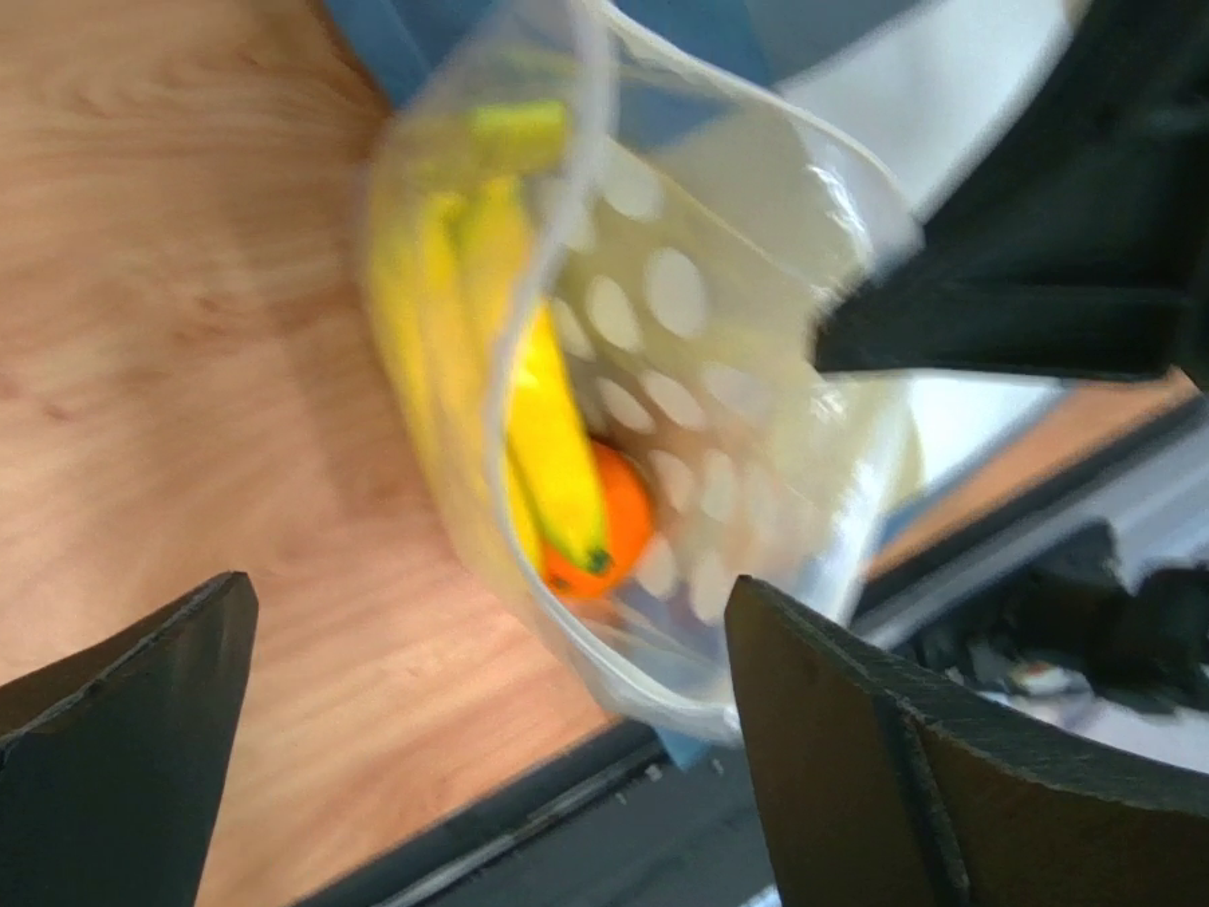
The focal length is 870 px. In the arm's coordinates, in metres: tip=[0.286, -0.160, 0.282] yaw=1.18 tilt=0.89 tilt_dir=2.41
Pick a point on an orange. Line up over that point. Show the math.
Orange: pixel (618, 470)
Where the gripper would land: (269, 501)
Gap right in the picture ≈ 0.144 m
Gap up in the picture ≈ 0.016 m
Picture right, in the arm's axes = (cos(yaw), sin(yaw)) = (cos(1.18), sin(1.18)) = (0.381, 0.925)
Picture up, in the arm's axes = (-sin(yaw), cos(yaw)) = (-0.925, 0.381)
Move = gap right × picture right + gap up × picture up = 0.144 × (0.381, 0.925) + 0.016 × (-0.925, 0.381) = (0.040, 0.139) m
Target = tip + move = (0.286, -0.160) + (0.040, 0.139) = (0.326, -0.021) m
Length of the move = √(0.040² + 0.139²) = 0.145 m
Lined up before the move (within 0.02 m)? 0.145 ≥ 0.02, so no
